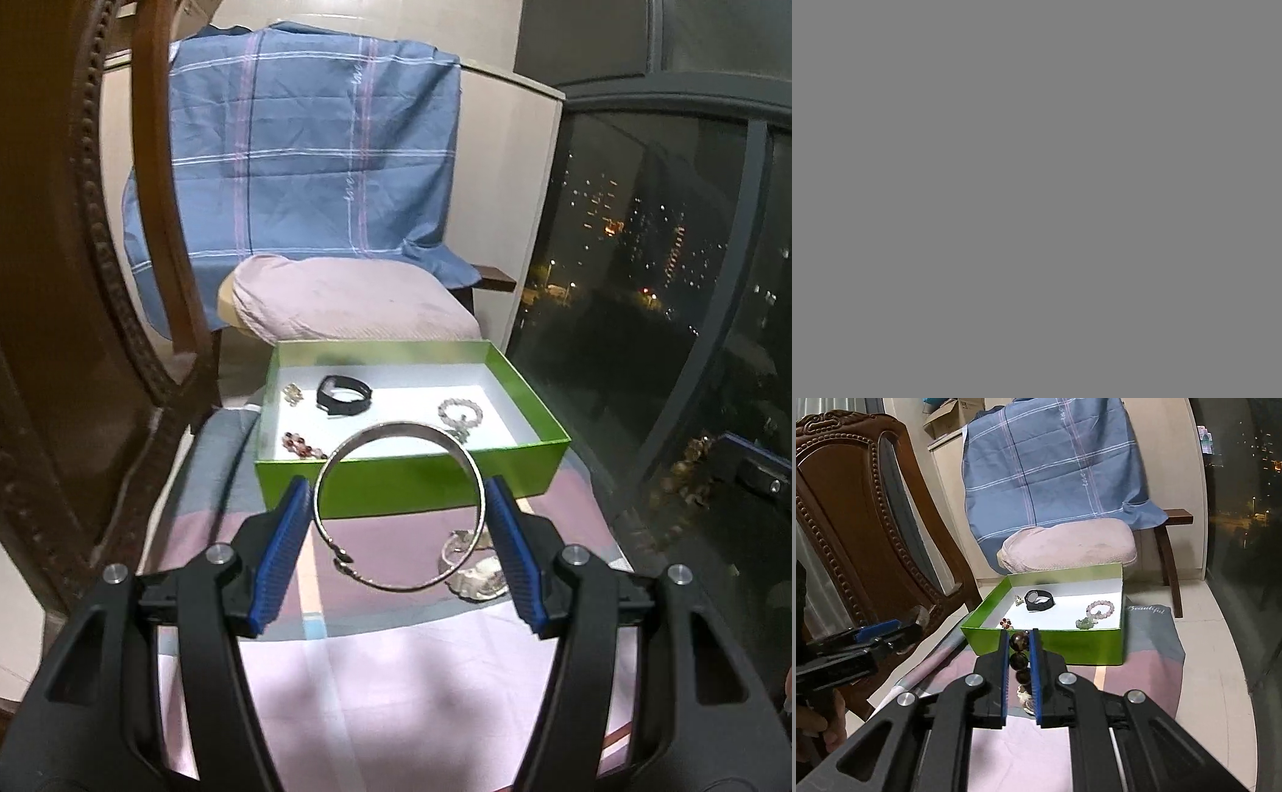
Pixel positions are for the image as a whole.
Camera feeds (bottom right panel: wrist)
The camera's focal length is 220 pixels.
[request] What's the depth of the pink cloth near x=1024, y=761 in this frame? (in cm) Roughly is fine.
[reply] 21 cm
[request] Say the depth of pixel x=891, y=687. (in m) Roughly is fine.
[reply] 0.32 m
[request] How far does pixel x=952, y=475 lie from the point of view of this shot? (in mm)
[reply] 1197 mm
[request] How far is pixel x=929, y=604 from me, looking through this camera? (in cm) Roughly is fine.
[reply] 41 cm
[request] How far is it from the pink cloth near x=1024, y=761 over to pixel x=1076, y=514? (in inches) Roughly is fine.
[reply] 40 in
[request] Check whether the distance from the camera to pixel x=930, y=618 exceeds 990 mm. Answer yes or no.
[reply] no
